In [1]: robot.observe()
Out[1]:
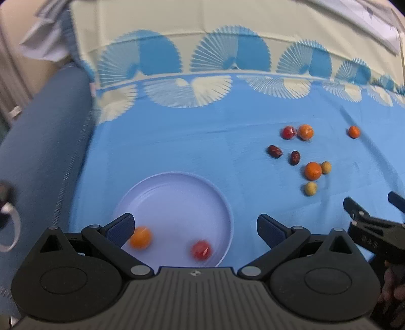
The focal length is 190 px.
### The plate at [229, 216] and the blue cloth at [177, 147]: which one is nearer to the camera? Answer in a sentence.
Comparing the plate at [229, 216] with the blue cloth at [177, 147], the nearer to the camera is the plate.

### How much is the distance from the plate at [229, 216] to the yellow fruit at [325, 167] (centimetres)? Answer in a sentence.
The direct distance between the plate at [229, 216] and the yellow fruit at [325, 167] works out to 23.9 cm.

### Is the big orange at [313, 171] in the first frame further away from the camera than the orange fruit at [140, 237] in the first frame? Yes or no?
yes

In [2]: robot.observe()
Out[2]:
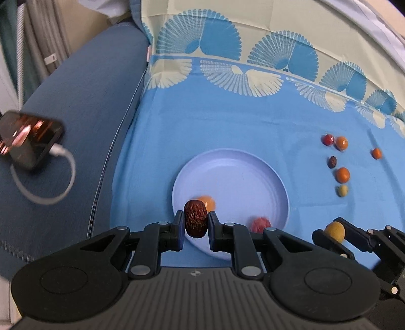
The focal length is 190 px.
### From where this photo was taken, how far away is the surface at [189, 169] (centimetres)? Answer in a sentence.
In this image, the depth of the surface at [189, 169] is roughly 32.4 cm.

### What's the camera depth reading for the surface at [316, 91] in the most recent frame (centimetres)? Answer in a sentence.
Relative to the camera, the surface at [316, 91] in the most recent frame sits at a depth of 52.7 cm.

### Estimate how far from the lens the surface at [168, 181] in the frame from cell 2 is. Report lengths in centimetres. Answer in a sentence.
The depth of the surface at [168, 181] in the frame from cell 2 is 32.8 cm.

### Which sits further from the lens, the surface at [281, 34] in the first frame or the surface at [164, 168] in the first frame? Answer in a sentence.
Measured from the camera, the farther of the surface at [164, 168] in the first frame and the surface at [281, 34] in the first frame is the surface at [281, 34] in the first frame.

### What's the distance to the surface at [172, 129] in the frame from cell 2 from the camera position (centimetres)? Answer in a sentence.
The z-distance from the camera to the surface at [172, 129] in the frame from cell 2 is 39.9 cm.

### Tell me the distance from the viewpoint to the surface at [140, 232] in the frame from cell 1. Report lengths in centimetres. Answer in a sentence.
The surface at [140, 232] in the frame from cell 1 sits 26.9 cm from the camera.

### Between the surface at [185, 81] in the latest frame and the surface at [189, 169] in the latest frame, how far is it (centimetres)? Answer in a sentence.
The real-world distance between the surface at [189, 169] in the latest frame and the surface at [185, 81] in the latest frame is approximately 31.4 cm.

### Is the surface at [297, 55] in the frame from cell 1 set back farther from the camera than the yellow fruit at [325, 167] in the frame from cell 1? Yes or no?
yes

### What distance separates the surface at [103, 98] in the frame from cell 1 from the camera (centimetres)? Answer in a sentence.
The estimated depth of the surface at [103, 98] in the frame from cell 1 from the camera is 51.2 cm.

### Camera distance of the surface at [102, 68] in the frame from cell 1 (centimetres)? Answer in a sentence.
The surface at [102, 68] in the frame from cell 1 lies at roughly 46.0 cm from the camera.

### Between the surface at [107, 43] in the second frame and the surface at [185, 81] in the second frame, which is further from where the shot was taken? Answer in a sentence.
Between the surface at [185, 81] in the second frame and the surface at [107, 43] in the second frame, the greater distance from the camera belongs to the surface at [185, 81] in the second frame.

